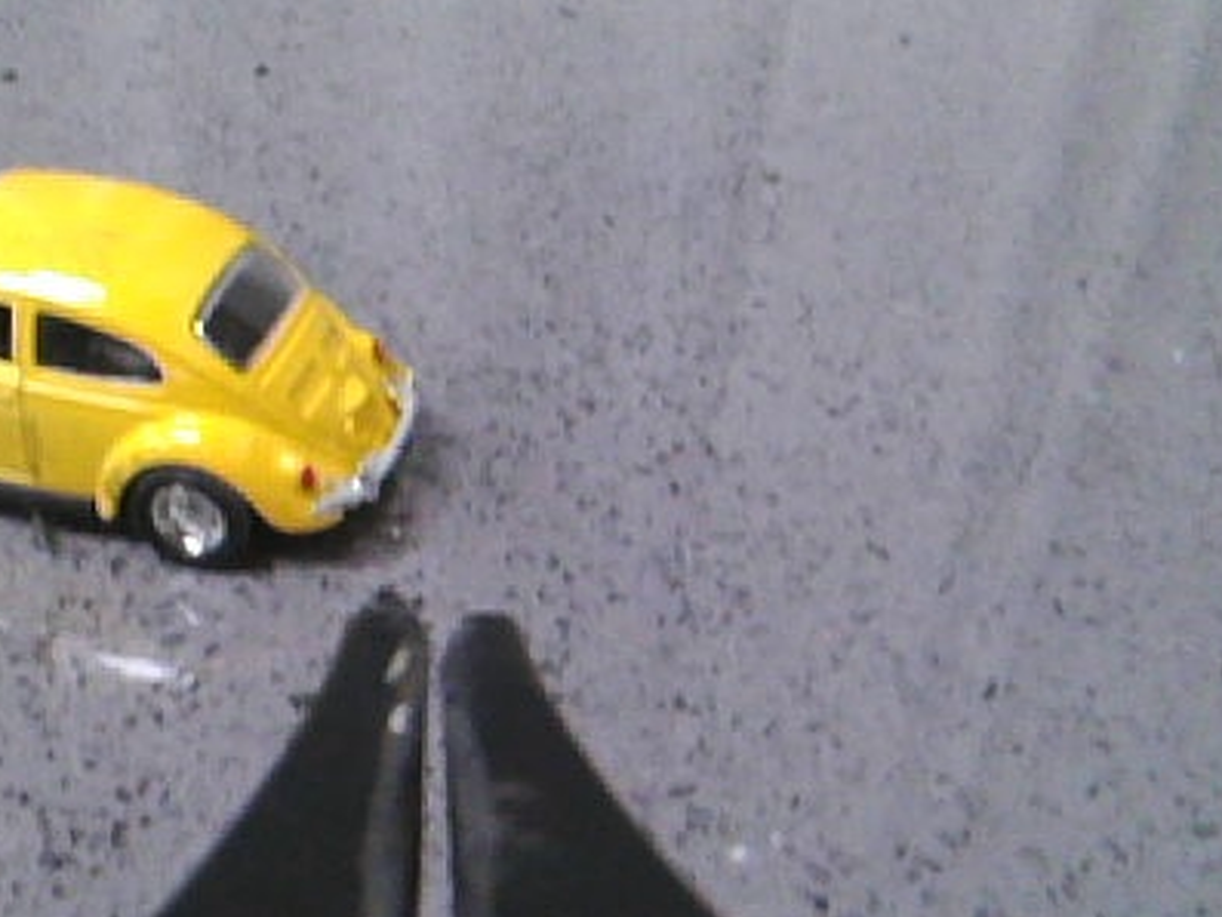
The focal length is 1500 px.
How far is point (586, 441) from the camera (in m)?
0.248
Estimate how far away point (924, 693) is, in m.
0.203
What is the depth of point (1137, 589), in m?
0.222
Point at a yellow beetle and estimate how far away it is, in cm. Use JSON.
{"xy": [84, 336], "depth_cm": 21.1}
